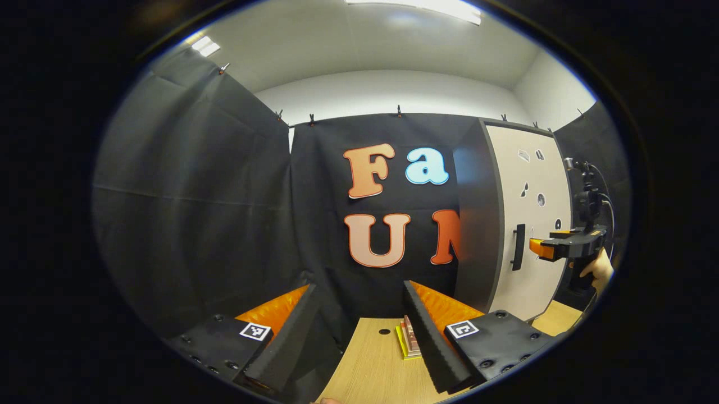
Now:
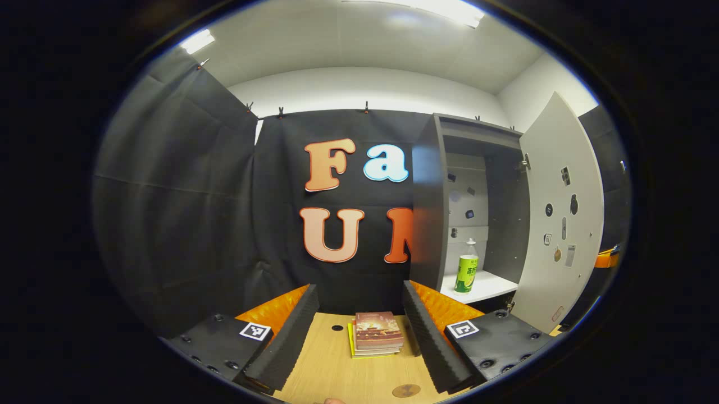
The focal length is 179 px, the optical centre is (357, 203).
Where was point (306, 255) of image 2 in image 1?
[352, 262]
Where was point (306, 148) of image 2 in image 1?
[345, 155]
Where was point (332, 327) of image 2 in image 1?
[379, 331]
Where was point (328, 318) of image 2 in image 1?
[375, 323]
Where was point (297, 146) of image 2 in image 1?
[335, 153]
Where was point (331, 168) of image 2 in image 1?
[373, 174]
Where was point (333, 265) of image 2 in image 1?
[380, 271]
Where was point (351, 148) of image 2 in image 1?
[391, 153]
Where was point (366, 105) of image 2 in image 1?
[398, 109]
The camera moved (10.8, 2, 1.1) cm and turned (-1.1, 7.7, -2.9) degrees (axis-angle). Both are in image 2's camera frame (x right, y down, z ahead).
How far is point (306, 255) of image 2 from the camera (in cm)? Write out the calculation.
Same point in image 1: (352, 262)
Lens distortion: too large to triangulate
Depth by eye ≈ 90.1 cm
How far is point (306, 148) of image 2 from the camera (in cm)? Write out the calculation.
Same point in image 1: (345, 155)
Lens distortion: too large to triangulate
Depth by eye ≈ 97.1 cm
